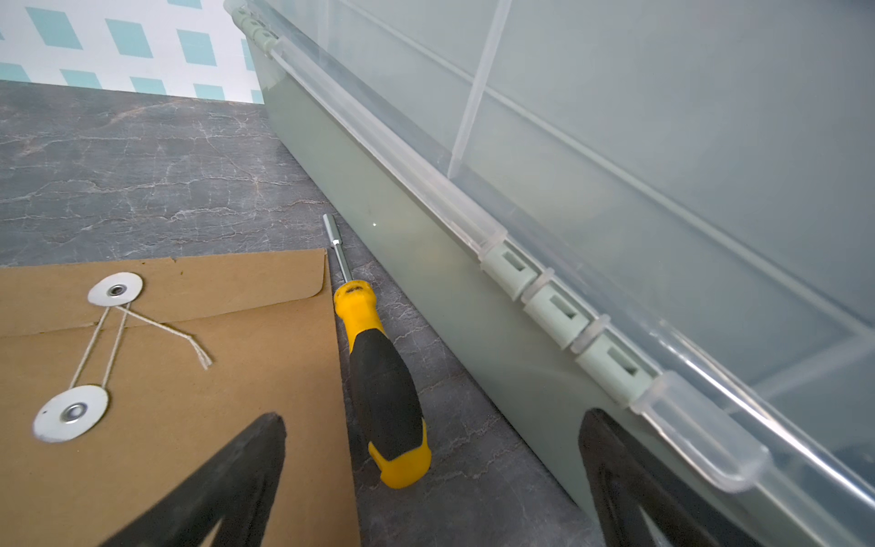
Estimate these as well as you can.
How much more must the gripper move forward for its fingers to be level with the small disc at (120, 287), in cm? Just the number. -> 9.7
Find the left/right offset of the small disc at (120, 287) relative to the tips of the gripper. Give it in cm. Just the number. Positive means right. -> -19.2
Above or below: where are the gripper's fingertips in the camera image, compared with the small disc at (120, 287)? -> below
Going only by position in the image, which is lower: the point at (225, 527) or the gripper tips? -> the point at (225, 527)
